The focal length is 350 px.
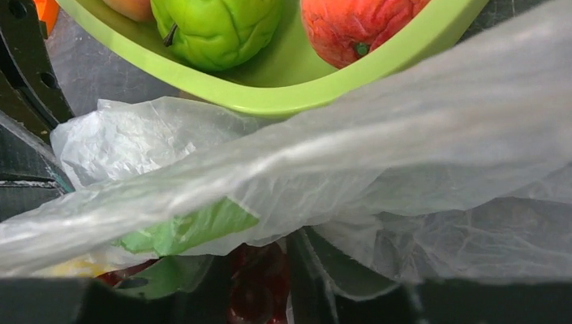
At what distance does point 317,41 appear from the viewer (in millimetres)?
151

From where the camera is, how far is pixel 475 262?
0.475ft

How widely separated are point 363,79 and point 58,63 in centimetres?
34.1

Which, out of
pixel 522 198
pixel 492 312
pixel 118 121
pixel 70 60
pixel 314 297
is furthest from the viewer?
pixel 70 60

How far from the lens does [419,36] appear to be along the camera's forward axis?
9.3cm

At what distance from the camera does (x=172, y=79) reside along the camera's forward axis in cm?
13.1

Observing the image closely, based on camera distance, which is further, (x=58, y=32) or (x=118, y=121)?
(x=58, y=32)

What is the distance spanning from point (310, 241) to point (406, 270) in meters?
0.073

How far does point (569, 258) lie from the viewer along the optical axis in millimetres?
133

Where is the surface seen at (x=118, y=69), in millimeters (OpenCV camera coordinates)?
(-137, -76, 280)

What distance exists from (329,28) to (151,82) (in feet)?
0.550

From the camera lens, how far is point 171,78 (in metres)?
0.131

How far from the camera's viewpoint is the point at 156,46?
0.632 ft

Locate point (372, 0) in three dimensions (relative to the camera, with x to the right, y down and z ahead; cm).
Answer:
(3.0, -5.6, 12.7)

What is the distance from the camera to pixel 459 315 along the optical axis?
33mm

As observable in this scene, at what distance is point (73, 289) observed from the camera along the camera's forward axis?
32 mm

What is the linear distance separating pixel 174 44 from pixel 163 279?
143 millimetres

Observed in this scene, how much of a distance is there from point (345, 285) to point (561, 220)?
0.113 meters

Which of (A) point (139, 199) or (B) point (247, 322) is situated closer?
(A) point (139, 199)

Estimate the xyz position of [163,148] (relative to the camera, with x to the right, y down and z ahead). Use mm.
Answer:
(-40, -5, 113)

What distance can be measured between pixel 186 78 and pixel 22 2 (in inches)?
3.58

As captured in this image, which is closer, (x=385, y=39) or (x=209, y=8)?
(x=385, y=39)

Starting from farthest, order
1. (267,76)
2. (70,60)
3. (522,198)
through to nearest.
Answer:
(70,60) > (267,76) > (522,198)
